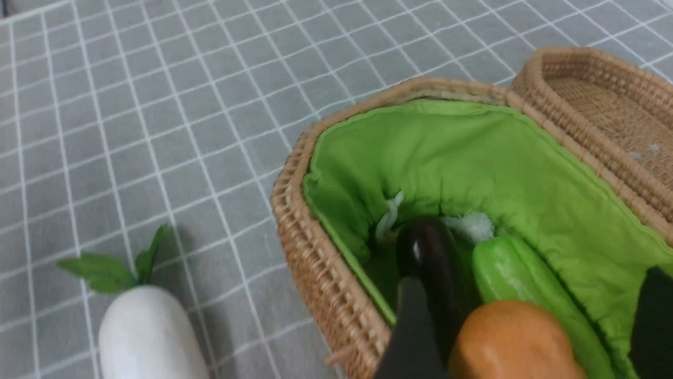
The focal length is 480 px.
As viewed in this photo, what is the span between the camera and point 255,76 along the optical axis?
0.52 metres

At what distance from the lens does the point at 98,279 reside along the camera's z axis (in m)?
0.37

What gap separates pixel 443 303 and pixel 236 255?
0.18 metres

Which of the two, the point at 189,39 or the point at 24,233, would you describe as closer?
the point at 24,233

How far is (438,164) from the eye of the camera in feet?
1.08

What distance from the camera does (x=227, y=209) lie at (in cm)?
41.8

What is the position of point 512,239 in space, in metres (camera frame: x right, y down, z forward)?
(0.110, 0.027, 0.317)

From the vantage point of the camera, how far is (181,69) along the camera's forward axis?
0.54 m

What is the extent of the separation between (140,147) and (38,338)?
194mm

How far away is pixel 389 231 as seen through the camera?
349 mm

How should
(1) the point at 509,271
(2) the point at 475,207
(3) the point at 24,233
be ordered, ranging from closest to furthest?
(1) the point at 509,271
(2) the point at 475,207
(3) the point at 24,233

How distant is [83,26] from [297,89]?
313mm

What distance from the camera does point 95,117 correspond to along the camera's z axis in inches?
19.67

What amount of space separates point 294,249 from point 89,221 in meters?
0.24

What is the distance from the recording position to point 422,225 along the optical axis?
0.32 meters

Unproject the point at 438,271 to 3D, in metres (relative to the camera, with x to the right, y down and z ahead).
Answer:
(0.059, 0.047, 0.305)

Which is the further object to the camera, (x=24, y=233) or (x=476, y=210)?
(x=24, y=233)

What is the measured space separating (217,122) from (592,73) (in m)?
0.35

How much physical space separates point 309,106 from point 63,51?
32.8 cm

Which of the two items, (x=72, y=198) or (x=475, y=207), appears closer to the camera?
(x=475, y=207)

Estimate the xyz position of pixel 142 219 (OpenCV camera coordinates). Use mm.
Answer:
(-177, 19, 416)

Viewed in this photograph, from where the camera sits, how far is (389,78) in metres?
0.50

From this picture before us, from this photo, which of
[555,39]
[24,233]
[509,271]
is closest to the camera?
[509,271]
